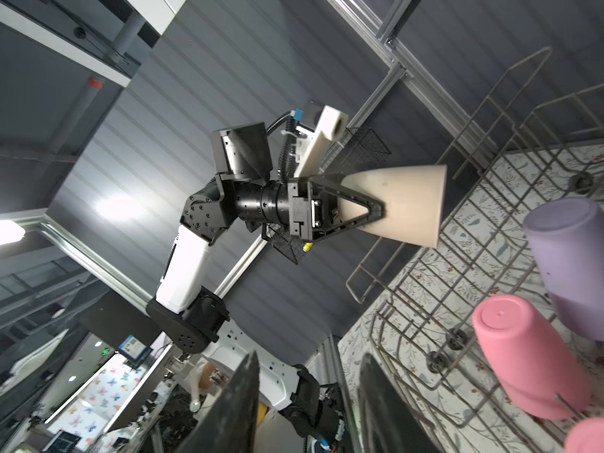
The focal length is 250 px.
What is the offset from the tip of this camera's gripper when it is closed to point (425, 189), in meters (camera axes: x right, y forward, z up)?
(0.107, 0.127, 0.080)

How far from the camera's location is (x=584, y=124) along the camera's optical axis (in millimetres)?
490

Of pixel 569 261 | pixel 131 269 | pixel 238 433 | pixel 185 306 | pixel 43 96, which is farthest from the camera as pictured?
pixel 43 96

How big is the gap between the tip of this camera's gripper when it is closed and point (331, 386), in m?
0.65

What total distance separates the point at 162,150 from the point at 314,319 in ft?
2.23

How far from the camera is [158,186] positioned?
30.64 inches

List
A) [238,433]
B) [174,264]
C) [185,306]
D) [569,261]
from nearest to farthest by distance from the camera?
[238,433] → [569,261] → [174,264] → [185,306]

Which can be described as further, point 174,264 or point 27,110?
point 27,110

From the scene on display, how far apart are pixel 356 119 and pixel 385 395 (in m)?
0.76

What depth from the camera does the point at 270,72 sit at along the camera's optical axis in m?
0.73

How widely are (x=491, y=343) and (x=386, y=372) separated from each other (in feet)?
0.83

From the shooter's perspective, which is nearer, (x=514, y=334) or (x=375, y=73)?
(x=514, y=334)

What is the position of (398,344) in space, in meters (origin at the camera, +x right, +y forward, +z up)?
(0.205, 0.535, -0.233)

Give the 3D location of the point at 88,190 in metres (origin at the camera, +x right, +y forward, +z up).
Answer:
(-0.635, 0.777, 0.100)

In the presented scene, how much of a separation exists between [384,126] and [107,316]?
3.439 ft

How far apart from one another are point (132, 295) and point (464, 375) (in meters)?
0.89

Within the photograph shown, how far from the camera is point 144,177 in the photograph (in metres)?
0.77

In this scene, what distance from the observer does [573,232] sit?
231 mm

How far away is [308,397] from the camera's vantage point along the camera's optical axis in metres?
0.52

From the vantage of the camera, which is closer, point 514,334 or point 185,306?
point 514,334

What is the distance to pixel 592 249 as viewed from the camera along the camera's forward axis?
228 mm

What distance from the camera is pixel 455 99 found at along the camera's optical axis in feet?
2.31

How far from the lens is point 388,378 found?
0.08m

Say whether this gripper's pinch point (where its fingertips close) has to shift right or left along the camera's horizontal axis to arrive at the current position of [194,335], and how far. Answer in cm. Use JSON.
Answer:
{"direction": "left", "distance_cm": 19.6}

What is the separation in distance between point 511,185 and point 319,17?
2.137 ft

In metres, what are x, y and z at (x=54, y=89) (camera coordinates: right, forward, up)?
(-1.949, 2.057, 1.011)

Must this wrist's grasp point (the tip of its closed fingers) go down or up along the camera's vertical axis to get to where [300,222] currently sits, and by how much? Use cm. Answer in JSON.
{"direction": "up", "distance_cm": 5.3}
